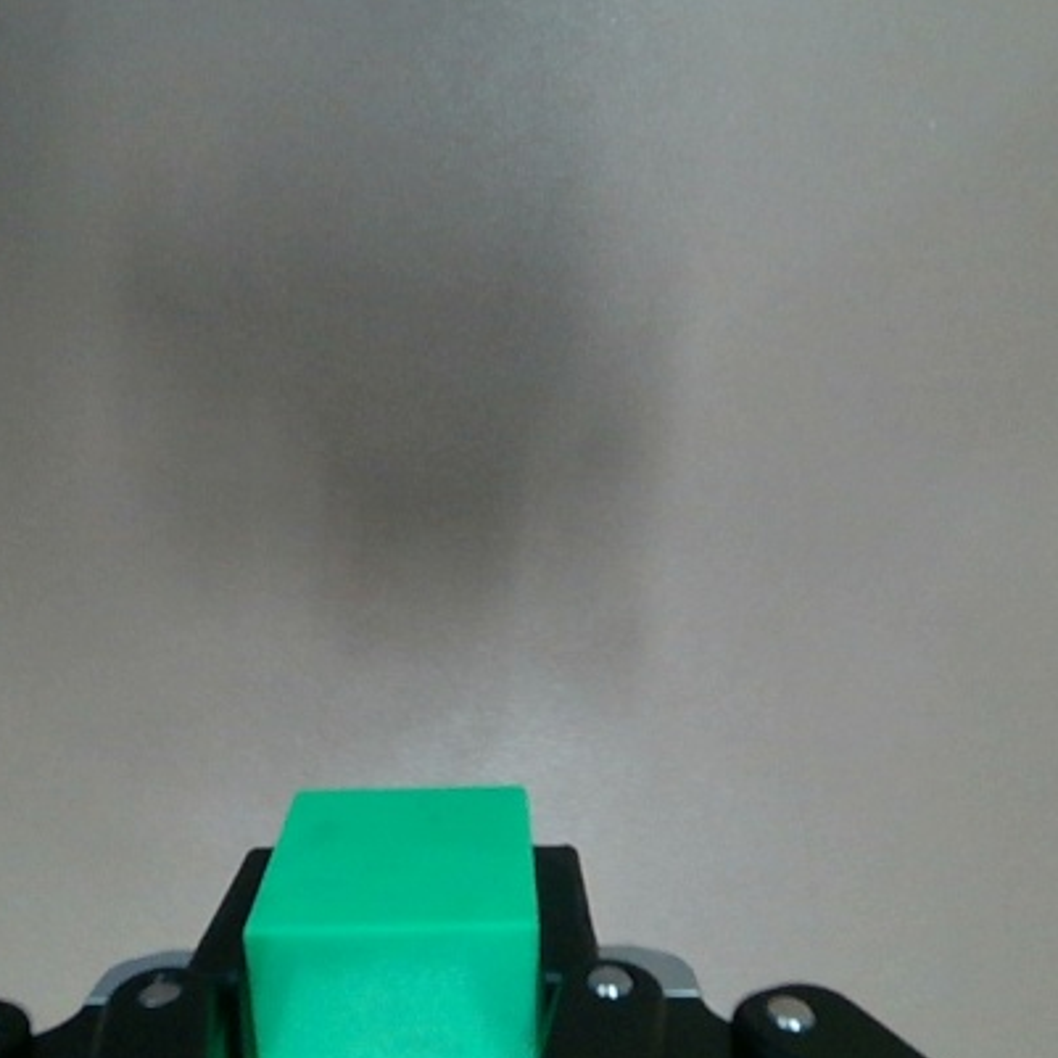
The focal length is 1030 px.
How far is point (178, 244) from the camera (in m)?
0.27
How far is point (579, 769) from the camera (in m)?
0.27
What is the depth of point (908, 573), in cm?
27.0
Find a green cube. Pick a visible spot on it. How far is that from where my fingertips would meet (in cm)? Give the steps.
Where the fingertips would meet: at (411, 901), depth ~ 16.4 cm
Green cube: at (394, 922), depth ~ 11.8 cm
Ahead = object depth - fingertip depth = 11.8 - 16.4 = -4.6 cm
Right of the fingertips ~ 0.1 cm
Down from the fingertips ~ -1.4 cm
Distance = sqrt(ahead**2 + right**2 + down**2) = sqrt((-4.6)**2 + 0.1**2 + (-1.4)**2) = 4.8 cm
